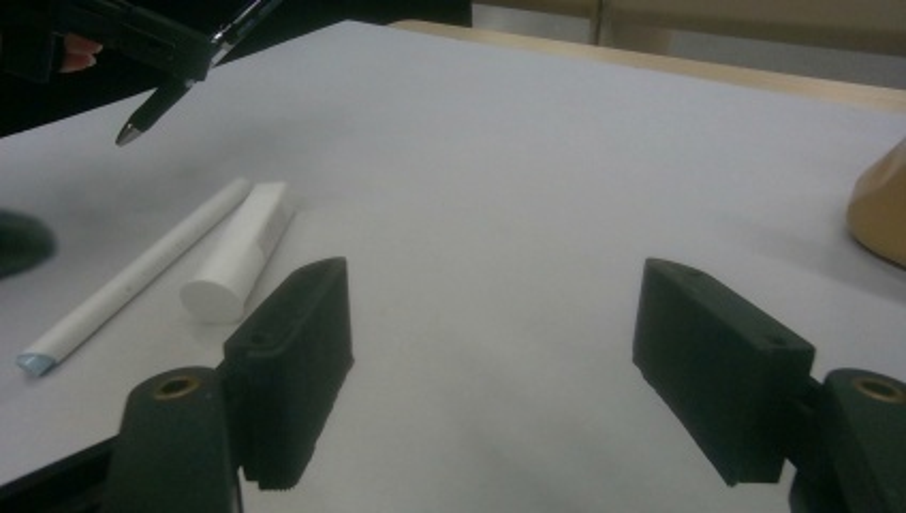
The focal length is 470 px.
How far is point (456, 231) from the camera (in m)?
0.246
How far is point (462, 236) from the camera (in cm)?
24.2
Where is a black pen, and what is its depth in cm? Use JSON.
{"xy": [172, 90], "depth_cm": 27.1}
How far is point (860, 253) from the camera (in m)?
0.205
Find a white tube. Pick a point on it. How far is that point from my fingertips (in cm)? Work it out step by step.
Where the fingertips would meet: at (489, 284), depth ≈ 11.2 cm
White tube: at (71, 332), depth ≈ 20.5 cm
Forward = object depth − fingertip depth = 20.5 − 11.2 = 9.3 cm
Right of the fingertips ≈ -17.8 cm
Down from the fingertips ≈ 2.7 cm
Total distance = √(forward² + right² + down²) = √(9.3² + (-17.8)² + 2.7²) = 20.3 cm
